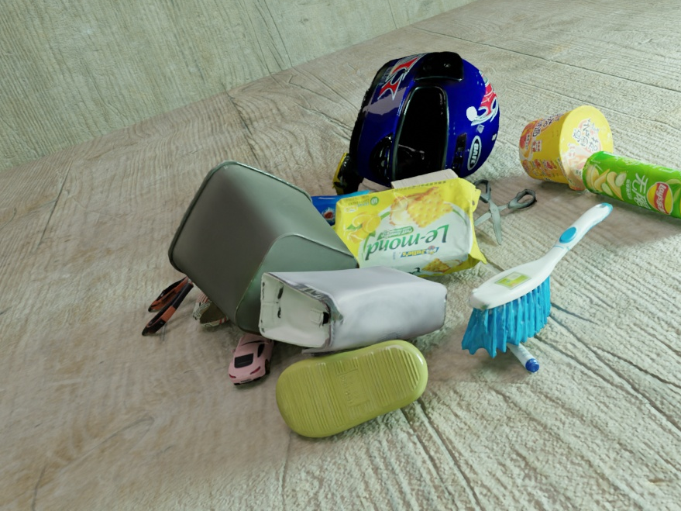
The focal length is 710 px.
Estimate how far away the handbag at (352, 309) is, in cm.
90.0
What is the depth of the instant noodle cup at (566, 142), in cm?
122.1
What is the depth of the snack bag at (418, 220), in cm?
110.5
